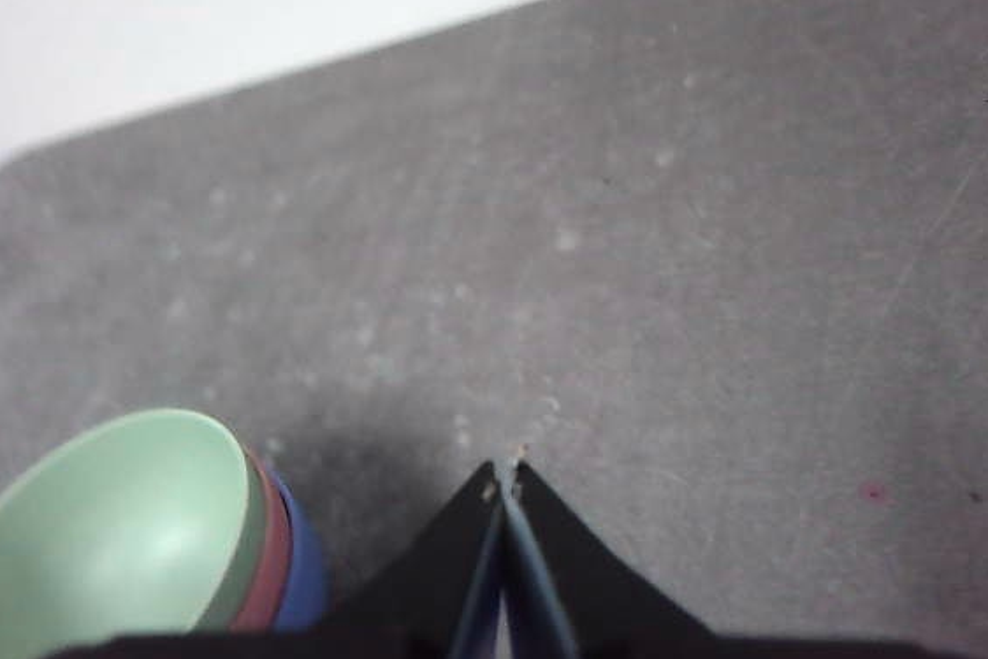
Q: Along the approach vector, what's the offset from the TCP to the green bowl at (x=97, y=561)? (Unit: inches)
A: roughly 8.2 inches
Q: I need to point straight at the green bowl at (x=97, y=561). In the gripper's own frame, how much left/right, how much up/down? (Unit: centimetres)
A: left 19.9 centimetres, then down 17.6 centimetres
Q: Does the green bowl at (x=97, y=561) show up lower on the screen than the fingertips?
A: yes
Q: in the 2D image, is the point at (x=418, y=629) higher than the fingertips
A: no
